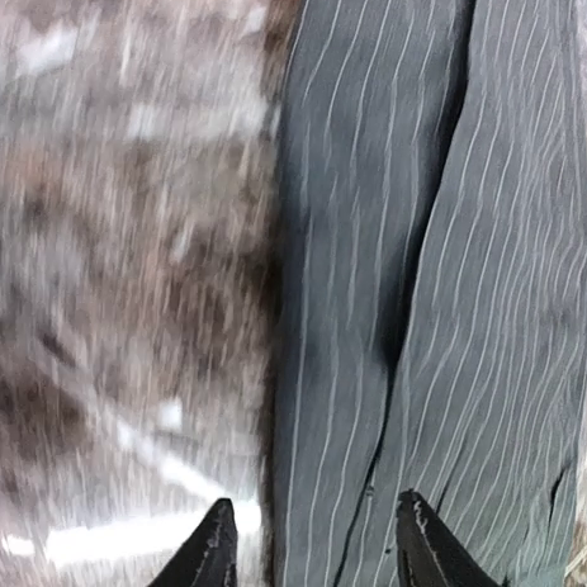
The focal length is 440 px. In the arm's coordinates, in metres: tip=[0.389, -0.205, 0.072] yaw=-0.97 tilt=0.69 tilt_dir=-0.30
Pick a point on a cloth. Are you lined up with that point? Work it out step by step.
Cloth: at (436, 206)
Where the gripper would land if it went straight down: (228, 443)
Gap right in the image: about 0.098 m
Gap up in the image: about 0.087 m
Image right, in the arm's axes = (cos(yaw), sin(yaw)) = (cos(-0.97), sin(-0.97)) = (0.565, -0.825)
Image up, in the arm's axes = (-sin(yaw), cos(yaw)) = (0.825, 0.565)
Move = gap right * image right + gap up * image up = 0.098 * (0.565, -0.825) + 0.087 * (0.825, 0.565) = (0.127, -0.032) m
Goal = tip + move = (0.389, -0.205) + (0.127, -0.032) = (0.516, -0.237) m
Length of the move = sqrt(0.127^2 + (-0.032)^2) = 0.131 m
Lined up (within 0.02 m)? 0.131 >= 0.02, so no
